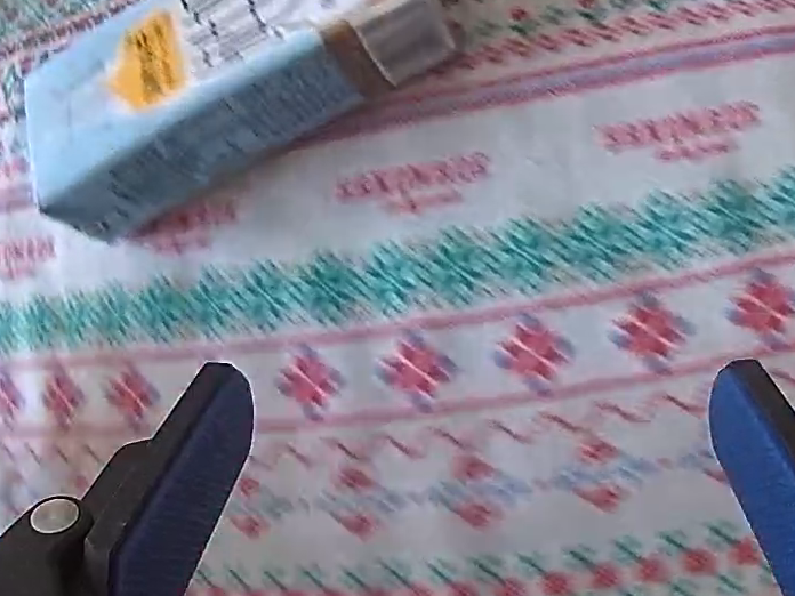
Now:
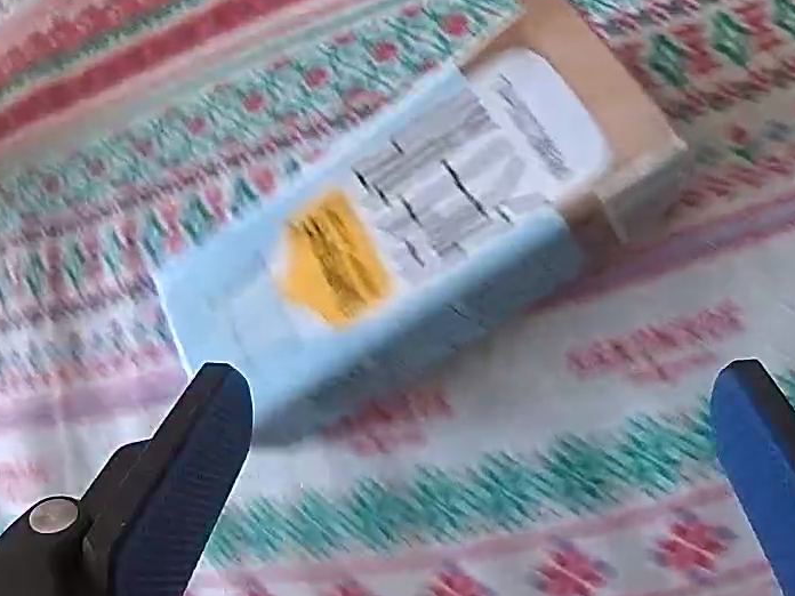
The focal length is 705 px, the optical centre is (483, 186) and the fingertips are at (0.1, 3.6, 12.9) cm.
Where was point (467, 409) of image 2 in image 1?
[249, 220]
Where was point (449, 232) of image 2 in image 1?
[236, 44]
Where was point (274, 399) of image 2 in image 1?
[84, 171]
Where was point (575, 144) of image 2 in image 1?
out of view
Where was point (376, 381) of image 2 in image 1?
[169, 171]
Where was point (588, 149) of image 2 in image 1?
out of view
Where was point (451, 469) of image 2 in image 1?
[228, 273]
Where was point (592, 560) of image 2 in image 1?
[328, 369]
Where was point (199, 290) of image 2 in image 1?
[50, 88]
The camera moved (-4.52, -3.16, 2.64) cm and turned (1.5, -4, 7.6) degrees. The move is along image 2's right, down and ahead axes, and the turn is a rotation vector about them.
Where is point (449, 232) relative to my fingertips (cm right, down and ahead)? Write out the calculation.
Match in image 1: (236, 44)
Lens distortion: too large to triangulate
Estimated depth ~ 13.8 cm
Right of the camera = (x - centre x) * depth / focal length = (449 - 483) * 13.8 / 705 = -0.7 cm
Down from the camera = (y - centre y) * depth / focal length = (232 - 186) * 13.8 / 705 = 0.9 cm
From the fingertips = (right, down, depth) - fingertips = (-0.7, 0.9, 13.8) - (0.1, 3.6, 12.9) = (-0.8, -2.7, 0.9) cm
Would the fingertips close on that exact spot? no
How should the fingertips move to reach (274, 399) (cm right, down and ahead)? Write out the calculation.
Match in image 1: (84, 171)
Lens distortion: noticeable, but triangulation still works here
Without the rotation = (84, 171) rotated by (-1.5, 4, -7.6) degrees = (149, 237)
Disparity in y = 237 - 399 = -162 px
Pixels from centre = 237 - 186 = 51 px
Depth = (focal length * move down - pixels from centre * move ahead) / disparity = (705 * (-3.16) - 51 * 2.64) / (-162) = (-2227.8 - 134.64) / (-162) = -2362.44 / (-162) = 14.6 cm
Right of the camera ~ -4.6 cm
Down from the camera ~ 4.7 cm
From the fingertips = (right, down, depth) - fingertips = (-4.6, 4.7, 14.6) - (0.1, 3.6, 12.9) = (-4.7, 1.1, 1.7) cm
Would the fingertips close on that exact spot? maybe
